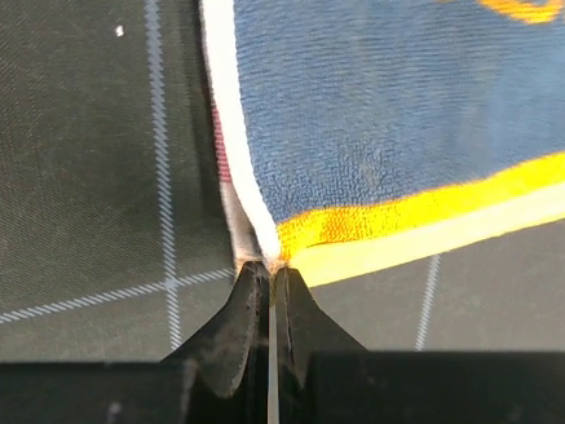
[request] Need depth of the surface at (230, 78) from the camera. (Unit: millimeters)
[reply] Around 132 mm.
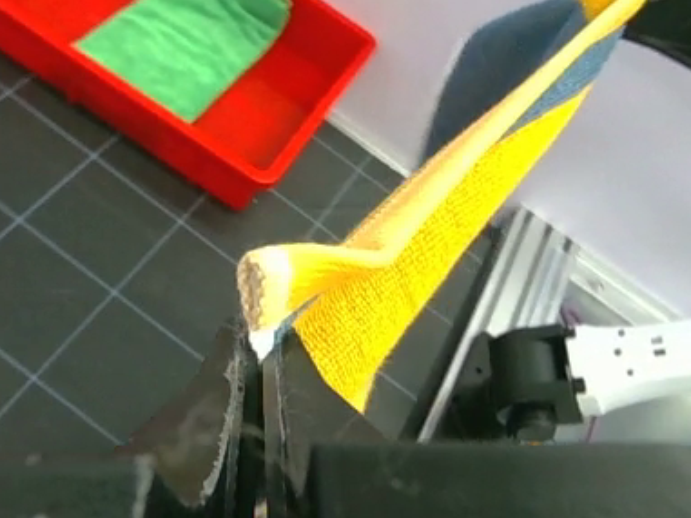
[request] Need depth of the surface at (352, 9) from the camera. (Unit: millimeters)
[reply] Around 835 mm.
